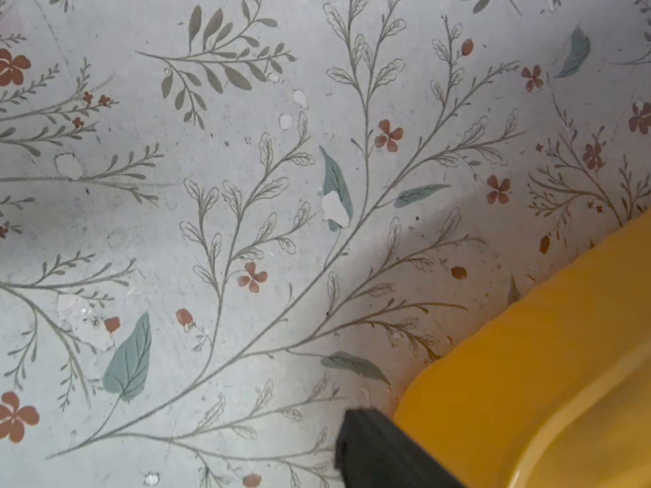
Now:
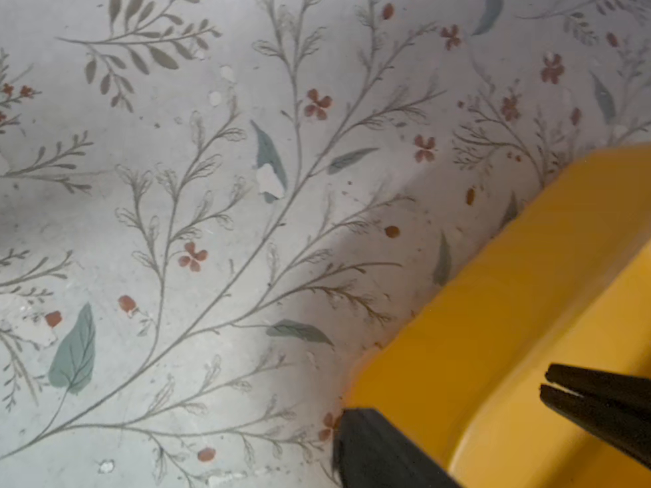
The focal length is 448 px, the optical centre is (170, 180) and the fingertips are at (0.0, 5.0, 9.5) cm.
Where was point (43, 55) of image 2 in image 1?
[123, 67]
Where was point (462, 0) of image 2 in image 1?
[546, 41]
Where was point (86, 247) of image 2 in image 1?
[149, 257]
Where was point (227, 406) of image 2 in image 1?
[276, 433]
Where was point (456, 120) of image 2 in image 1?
[534, 163]
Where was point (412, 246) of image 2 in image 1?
[479, 289]
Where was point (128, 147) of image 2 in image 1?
[197, 163]
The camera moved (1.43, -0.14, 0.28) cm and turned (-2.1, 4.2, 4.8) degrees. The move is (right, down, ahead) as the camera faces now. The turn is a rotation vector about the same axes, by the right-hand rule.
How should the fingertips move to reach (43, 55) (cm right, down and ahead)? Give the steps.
Match in image 1: (123, 67)
Lens distortion: small
With the camera's turn undone = (123, 67) rotated by (2.1, -4.2, -4.8) degrees = (79, 54)
Disparity in x = 79 - 43 = 36 px
Pixels from centre = 79 - 170 = -91 px
Depth = (focal length * move right - pixels from centre * move ahead) / disparity = (448 * 1.43 - (-91) * 0.28) / 36 = (640.64 - (-25.48)) / 36 = 666.12 / 36 = 18.5 cm
Right of the camera: about -5.2 cm
Down from the camera: about -4.8 cm
From the fingertips = (right, down, depth) - fingertips = (-5.2, -4.8, 18.5) - (0.0, 5.0, 9.5) = (-5.2, -9.8, 9.0) cm
Between the fingers? no
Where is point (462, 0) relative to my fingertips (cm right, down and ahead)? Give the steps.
Match in image 1: (546, 41)
Lens distortion: small
With the camera's turn undone = (546, 41) rotated by (2.1, -4.2, -4.8) degrees = (485, 3)
Disparity in x = 485 - 462 = 23 px
Pixels from centre = 485 - 170 = 315 px
Depth = (focal length * move right - pixels from centre * move ahead) / disparity = (448 * 1.43 - 315 * 0.28) / 23 = (640.64 - 88.2) / 23 = 552.44 / 23 = 24.0 cm
Right of the camera: about 15.8 cm
Down from the camera: about -9.1 cm
From the fingertips = (right, down, depth) - fingertips = (15.8, -9.1, 24.0) - (0.0, 5.0, 9.5) = (15.8, -14.1, 14.5) cm
Between the fingers? no
